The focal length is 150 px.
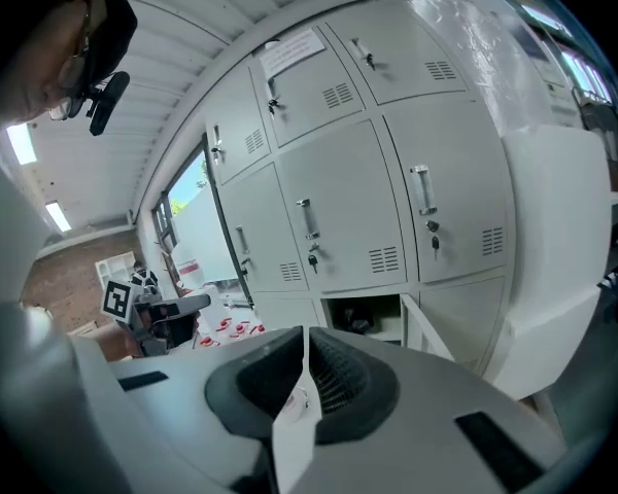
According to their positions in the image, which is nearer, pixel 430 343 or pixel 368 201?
pixel 430 343

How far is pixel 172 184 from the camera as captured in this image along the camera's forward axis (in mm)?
2103

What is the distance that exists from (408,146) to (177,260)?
1913mm

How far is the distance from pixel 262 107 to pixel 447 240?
26.62 inches

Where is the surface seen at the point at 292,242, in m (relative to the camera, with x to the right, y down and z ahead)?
(-0.053, -0.015, 0.488)

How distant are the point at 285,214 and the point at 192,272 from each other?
145.9 centimetres

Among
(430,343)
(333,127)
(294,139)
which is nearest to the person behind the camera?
(430,343)

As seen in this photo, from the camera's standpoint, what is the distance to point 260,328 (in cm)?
115.9

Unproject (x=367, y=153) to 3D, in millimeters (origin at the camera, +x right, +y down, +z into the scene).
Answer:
(144, -230, 341)

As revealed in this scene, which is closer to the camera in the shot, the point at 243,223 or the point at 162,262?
the point at 243,223

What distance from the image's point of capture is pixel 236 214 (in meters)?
0.560

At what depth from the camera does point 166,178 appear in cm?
192.2

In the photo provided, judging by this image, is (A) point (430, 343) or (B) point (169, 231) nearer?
(A) point (430, 343)

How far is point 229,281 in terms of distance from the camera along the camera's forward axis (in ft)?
6.457

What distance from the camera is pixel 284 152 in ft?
1.389

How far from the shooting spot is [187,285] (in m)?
1.365

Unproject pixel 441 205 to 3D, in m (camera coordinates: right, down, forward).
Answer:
(0.311, -0.099, 0.299)

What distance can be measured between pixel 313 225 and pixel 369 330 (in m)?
0.469

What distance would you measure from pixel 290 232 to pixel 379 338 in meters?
0.501

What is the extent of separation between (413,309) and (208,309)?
1.730 meters

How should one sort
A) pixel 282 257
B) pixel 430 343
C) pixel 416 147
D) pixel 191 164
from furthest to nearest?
pixel 191 164, pixel 282 257, pixel 416 147, pixel 430 343

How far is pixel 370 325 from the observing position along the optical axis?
20.30 inches

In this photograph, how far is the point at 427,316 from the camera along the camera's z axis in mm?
366
